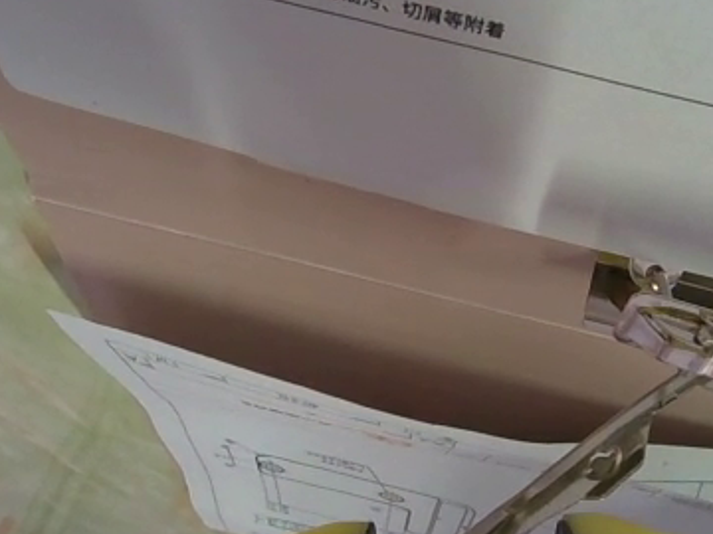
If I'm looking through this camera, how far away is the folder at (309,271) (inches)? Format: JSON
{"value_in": 5.9}

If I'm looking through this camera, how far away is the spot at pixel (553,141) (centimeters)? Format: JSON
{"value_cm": 10.2}

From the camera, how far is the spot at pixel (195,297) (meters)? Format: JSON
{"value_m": 0.173}

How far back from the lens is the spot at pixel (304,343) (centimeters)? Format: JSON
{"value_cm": 17.7}

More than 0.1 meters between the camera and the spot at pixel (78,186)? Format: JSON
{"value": true}

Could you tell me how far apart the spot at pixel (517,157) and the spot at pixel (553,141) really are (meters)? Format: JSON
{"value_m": 0.006}

